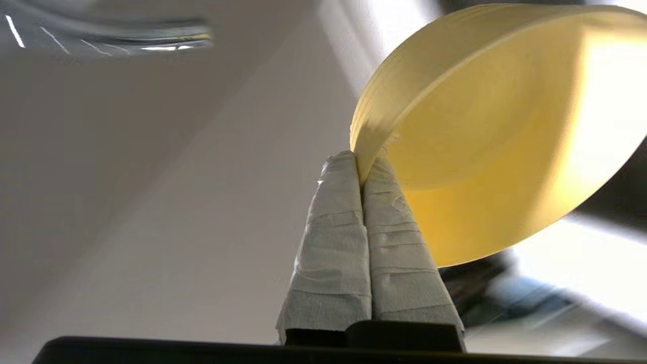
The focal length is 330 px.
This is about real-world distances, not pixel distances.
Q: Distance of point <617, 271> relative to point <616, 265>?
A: I get 0.7cm.
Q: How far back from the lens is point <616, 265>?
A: I'd estimate 29.9cm.
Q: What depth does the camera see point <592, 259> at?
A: It's about 32.0cm away.
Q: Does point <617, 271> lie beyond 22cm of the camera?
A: yes
